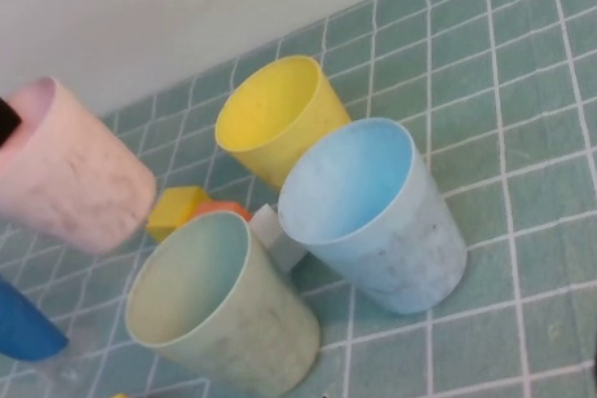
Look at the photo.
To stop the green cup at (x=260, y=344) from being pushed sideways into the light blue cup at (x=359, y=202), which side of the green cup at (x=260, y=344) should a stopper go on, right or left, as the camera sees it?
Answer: Right.
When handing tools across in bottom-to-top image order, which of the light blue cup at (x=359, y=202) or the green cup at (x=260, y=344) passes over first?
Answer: The green cup.
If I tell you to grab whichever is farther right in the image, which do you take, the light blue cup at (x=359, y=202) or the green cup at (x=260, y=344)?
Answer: The light blue cup.
